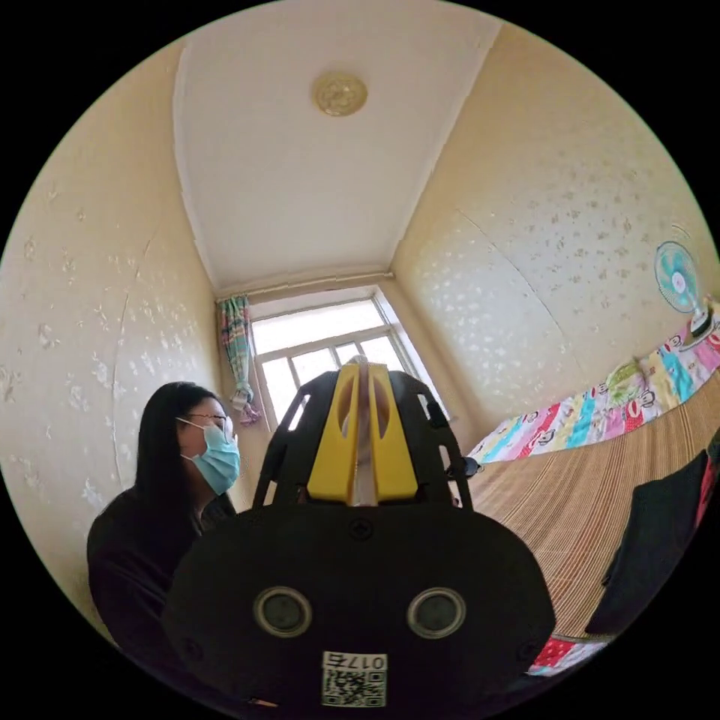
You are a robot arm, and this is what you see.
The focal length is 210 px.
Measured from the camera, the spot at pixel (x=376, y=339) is 2.6 m away.
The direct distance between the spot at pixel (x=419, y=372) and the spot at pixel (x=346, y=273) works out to 1.5 m.
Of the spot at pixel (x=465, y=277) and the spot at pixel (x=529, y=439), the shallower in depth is the spot at pixel (x=529, y=439).
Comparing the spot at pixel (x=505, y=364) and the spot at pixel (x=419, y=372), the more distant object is the spot at pixel (x=419, y=372).
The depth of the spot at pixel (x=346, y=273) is 2.5 m.
